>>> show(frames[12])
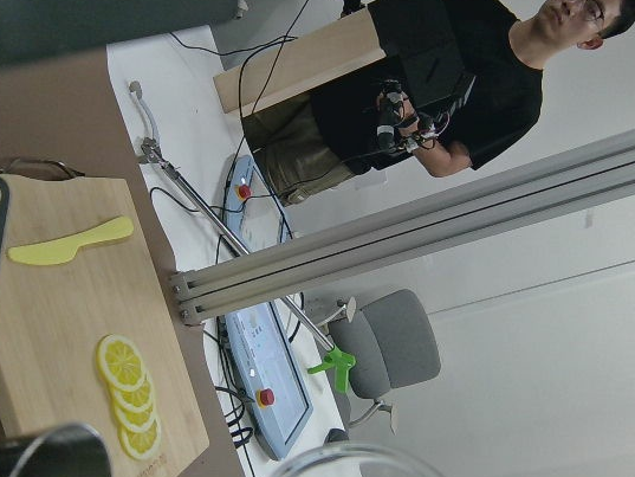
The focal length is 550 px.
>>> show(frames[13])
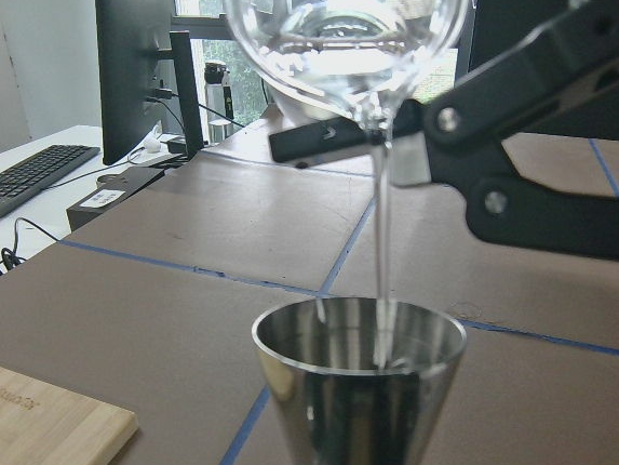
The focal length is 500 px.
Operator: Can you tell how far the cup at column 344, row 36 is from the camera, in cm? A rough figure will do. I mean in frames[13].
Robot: 14 centimetres
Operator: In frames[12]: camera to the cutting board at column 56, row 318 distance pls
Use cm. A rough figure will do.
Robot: 48 centimetres
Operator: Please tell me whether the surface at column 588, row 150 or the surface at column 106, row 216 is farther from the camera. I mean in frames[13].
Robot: the surface at column 588, row 150
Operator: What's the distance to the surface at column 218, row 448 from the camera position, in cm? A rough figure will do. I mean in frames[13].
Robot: 41 centimetres
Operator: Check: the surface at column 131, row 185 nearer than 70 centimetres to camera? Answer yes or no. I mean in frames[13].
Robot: no
